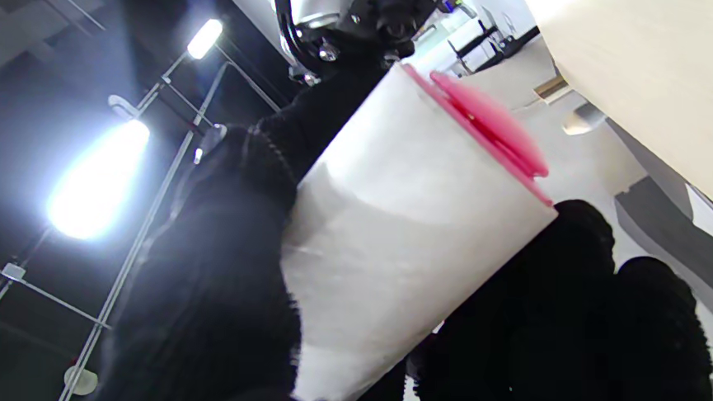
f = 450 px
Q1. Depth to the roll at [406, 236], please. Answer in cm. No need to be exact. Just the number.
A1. 8

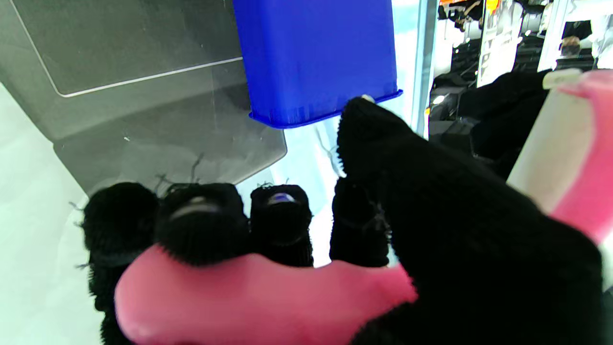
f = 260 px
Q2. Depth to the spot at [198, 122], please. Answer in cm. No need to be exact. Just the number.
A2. 45

